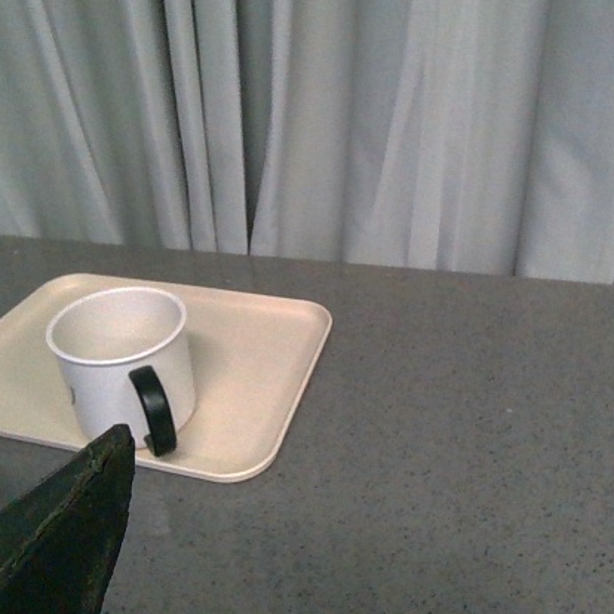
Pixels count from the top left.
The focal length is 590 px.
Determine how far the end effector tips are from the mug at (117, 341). 403 millimeters
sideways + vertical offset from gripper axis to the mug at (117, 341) 176 millimeters to the left / 182 millimeters down
